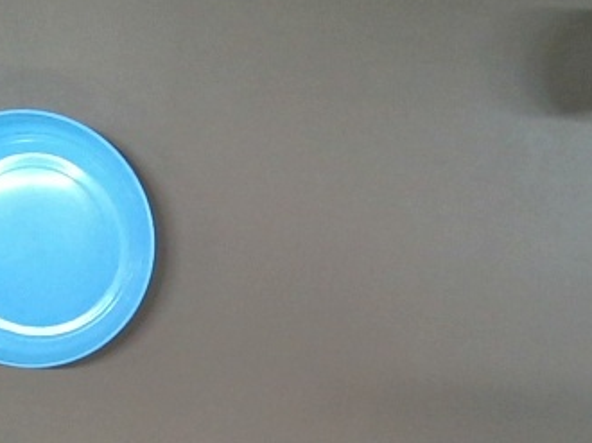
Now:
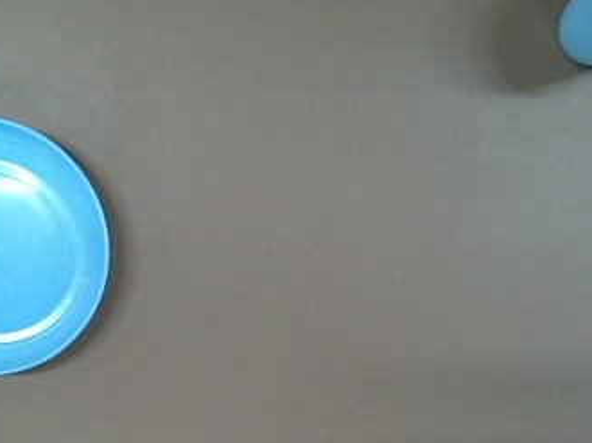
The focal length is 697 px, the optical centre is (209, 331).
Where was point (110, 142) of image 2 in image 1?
[160, 142]
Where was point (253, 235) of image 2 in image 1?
[297, 242]
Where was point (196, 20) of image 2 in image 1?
[253, 27]
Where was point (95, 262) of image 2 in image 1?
[139, 261]
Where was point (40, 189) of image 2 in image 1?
[88, 185]
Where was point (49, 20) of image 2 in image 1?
[107, 18]
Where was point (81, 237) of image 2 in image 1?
[126, 235]
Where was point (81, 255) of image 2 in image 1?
[125, 253]
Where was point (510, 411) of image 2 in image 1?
[540, 430]
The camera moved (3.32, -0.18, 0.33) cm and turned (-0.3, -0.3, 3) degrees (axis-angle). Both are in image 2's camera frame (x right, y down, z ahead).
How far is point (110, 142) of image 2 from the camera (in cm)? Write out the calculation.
Match in image 1: (160, 142)
Lens distortion: small
Without the rotation = (160, 142) rotated by (0.3, 0.3, -3) degrees = (154, 141)
Disparity in x = 154 - 110 = 44 px
Pixels from centre = 154 - 209 = -55 px
Depth = (focal length * move right - pixels from centre * move ahead) / disparity = (697 * 3.32 - (-55) * 0.33) / 44 = (2314.04 - (-18.15)) / 44 = 2332.19 / 44 = 53.0 cm
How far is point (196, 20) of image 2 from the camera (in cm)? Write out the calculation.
Match in image 1: (253, 27)
Lens distortion: small
Without the rotation = (253, 27) rotated by (0.3, 0.3, -3) degrees = (241, 21)
Disparity in x = 241 - 196 = 45 px
Pixels from centre = 241 - 209 = 32 px
Depth = (focal length * move right - pixels from centre * move ahead) / disparity = (697 * 3.32 - 32 * 0.33) / 45 = (2314.04 - 10.56) / 45 = 2303.48 / 45 = 51.2 cm
